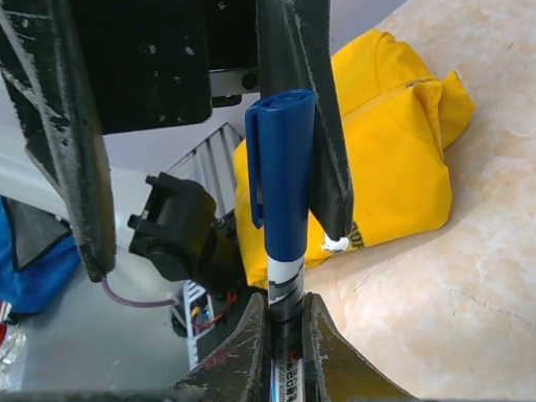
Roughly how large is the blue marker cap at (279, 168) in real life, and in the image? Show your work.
Actual size ≈ 3.9 cm
Endpoints: (279, 93), (279, 260)
Size in the image = 260 − 93 = 167 px
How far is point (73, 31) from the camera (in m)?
0.100
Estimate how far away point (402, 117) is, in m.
0.403
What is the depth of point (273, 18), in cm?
11.6
